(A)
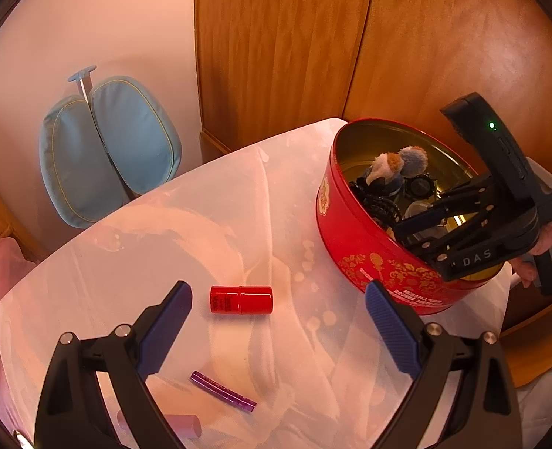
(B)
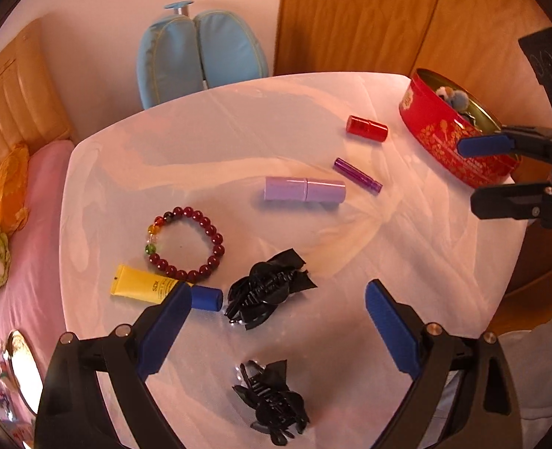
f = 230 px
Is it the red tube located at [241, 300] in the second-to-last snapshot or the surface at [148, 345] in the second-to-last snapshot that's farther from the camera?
The red tube located at [241, 300] in the second-to-last snapshot
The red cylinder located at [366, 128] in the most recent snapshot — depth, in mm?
~256 millimeters
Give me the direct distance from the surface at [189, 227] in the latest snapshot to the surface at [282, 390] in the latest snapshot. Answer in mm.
~150 millimeters
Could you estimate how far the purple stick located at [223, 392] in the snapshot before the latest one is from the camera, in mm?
~145 millimeters
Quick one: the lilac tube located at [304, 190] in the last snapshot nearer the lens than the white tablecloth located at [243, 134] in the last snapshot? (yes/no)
Yes
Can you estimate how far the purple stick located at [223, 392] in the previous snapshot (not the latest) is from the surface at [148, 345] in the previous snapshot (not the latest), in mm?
~121 millimeters
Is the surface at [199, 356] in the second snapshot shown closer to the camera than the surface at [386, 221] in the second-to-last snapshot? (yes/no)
Yes
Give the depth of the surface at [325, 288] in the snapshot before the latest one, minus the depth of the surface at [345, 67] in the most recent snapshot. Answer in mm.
-432 millimeters
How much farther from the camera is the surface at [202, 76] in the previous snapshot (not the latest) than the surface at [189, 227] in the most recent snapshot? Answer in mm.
607 millimeters
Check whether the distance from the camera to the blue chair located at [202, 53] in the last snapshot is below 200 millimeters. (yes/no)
No
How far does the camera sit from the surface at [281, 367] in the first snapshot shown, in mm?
~169 millimeters
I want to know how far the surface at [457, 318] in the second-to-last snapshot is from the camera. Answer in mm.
~194 millimeters
